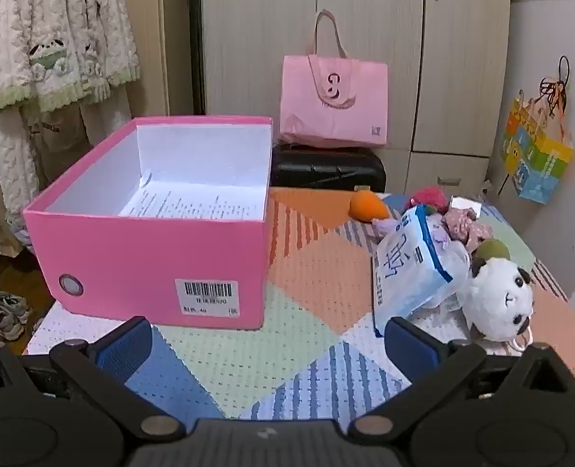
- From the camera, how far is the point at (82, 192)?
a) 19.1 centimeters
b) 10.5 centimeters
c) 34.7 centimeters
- c
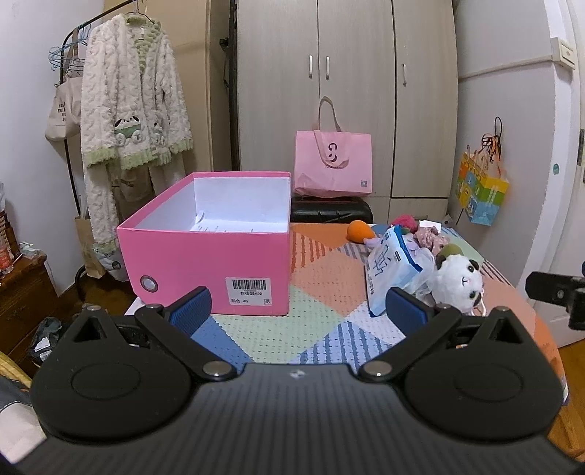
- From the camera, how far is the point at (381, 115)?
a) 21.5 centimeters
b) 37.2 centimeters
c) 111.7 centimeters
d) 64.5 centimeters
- c
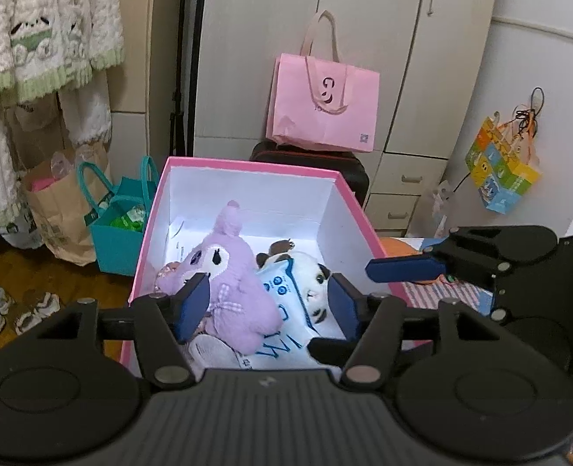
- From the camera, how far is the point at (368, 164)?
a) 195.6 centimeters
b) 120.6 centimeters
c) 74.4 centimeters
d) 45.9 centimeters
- b
